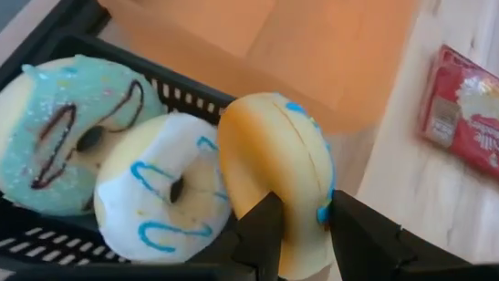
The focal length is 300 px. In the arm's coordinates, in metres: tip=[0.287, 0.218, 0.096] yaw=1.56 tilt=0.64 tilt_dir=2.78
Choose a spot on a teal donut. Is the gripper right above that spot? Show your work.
Teal donut: at (56, 130)
Going straight down, the gripper lands at: (308, 202)
Gap right in the picture ≈ -0.100 m
Gap up in the picture ≈ 0.030 m
Picture right, in the arm's axes = (cos(yaw), sin(yaw)) = (cos(1.56), sin(1.56)) = (0.011, 1.000)
Picture up, in the arm's axes = (-sin(yaw), cos(yaw)) = (-1.000, 0.011)
Move = gap right × picture right + gap up × picture up = -0.100 × (0.011, 1.000) + 0.030 × (-1.000, 0.011) = (-0.031, -0.100) m
New position = tip + move = (0.287, 0.218) + (-0.031, -0.100) = (0.256, 0.118) m
Length of the move = √((-0.031)² + (-0.100)²) = 0.105 m
Lined up (within 0.02 m)? 0.105 ≥ 0.02, so no
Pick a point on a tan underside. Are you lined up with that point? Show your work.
Tan underside: at (271, 189)
Going straight down, the gripper lands at: (308, 202)
Gap right in the picture ≈ -0.014 m
Gap up in the picture ≈ 0.004 m
Picture right, in the arm's axes = (cos(yaw), sin(yaw)) = (cos(1.56), sin(1.56)) = (0.011, 1.000)
Picture up, in the arm's axes = (-sin(yaw), cos(yaw)) = (-1.000, 0.011)
Move = gap right × picture right + gap up × picture up = -0.014 × (0.011, 1.000) + 0.004 × (-1.000, 0.011) = (-0.004, -0.014) m
New position = tip + move = (0.287, 0.218) + (-0.004, -0.014) = (0.283, 0.204) m
Length of the move = √((-0.004)² + (-0.014)²) = 0.015 m
Lined up (within 0.02 m)? 0.015 < 0.02, so yes
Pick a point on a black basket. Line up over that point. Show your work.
Black basket: at (79, 249)
Going straight down, the gripper lands at: (308, 202)
Gap right in the picture ≈ -0.098 m
Gap up in the picture ≈ -0.021 m
Picture right, in the arm's axes = (cos(yaw), sin(yaw)) = (cos(1.56), sin(1.56)) = (0.011, 1.000)
Picture up, in the arm's axes = (-sin(yaw), cos(yaw)) = (-1.000, 0.011)
Move = gap right × picture right + gap up × picture up = -0.098 × (0.011, 1.000) + (-0.021) × (-1.000, 0.011) = (0.020, -0.098) m
New position = tip + move = (0.287, 0.218) + (0.020, -0.098) = (0.307, 0.120) m
Length of the move = √(0.020² + (-0.098)²) = 0.100 m
Lined up before the move (within 0.02 m)? 0.100 ≥ 0.02, so no
